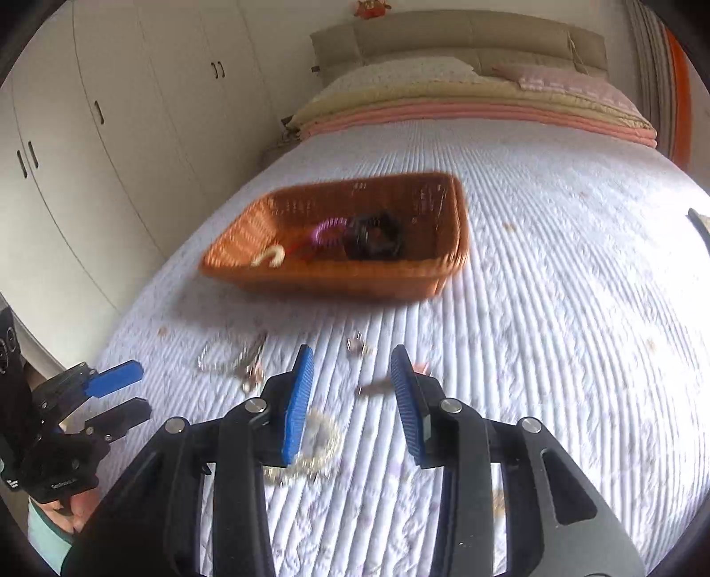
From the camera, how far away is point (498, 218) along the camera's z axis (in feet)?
1.05

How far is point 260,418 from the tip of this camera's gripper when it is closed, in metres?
0.06

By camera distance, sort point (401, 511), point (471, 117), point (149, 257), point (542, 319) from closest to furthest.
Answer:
1. point (401, 511)
2. point (542, 319)
3. point (471, 117)
4. point (149, 257)

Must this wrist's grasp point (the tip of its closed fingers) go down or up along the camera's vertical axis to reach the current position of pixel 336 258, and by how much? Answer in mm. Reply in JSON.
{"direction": "up", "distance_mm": 70}

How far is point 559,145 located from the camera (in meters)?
0.52

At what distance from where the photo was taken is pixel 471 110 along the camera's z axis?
81.2cm

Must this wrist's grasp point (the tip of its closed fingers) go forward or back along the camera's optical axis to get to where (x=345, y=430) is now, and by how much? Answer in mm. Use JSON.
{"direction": "forward", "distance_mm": 51}

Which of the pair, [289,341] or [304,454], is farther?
[289,341]

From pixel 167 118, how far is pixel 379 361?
1.47 meters

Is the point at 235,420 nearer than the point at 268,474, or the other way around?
the point at 235,420

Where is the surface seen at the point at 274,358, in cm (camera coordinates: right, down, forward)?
(-7.5, 6.5, 24.2)

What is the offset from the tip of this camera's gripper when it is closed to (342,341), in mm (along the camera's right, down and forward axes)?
(-12, 10, 110)

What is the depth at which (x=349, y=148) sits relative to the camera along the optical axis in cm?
72.2

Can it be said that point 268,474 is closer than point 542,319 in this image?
Yes

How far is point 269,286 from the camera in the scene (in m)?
0.29

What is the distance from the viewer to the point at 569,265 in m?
0.23

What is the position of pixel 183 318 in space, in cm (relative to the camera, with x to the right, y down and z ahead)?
(-23.3, 4.1, 32.0)

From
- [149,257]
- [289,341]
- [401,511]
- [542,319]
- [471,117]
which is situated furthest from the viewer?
[149,257]

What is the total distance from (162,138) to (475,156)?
4.351ft

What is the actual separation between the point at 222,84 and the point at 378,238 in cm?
171.9

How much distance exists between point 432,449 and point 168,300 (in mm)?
436

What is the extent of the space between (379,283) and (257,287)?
152 mm

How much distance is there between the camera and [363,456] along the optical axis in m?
0.16

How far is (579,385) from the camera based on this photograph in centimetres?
14.8

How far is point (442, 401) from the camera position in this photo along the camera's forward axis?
7.9cm

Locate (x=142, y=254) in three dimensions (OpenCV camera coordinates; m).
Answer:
(-0.933, -0.148, 0.938)

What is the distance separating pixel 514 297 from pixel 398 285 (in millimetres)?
116
